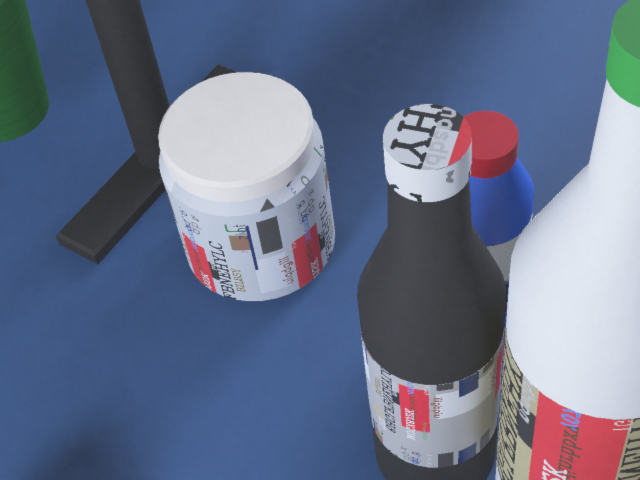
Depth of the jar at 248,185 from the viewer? roughly 555 mm
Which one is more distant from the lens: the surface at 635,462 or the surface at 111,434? the surface at 111,434
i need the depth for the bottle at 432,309 roughly 431 mm
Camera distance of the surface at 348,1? roughly 777 mm
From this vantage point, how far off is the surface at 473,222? roughly 536 mm
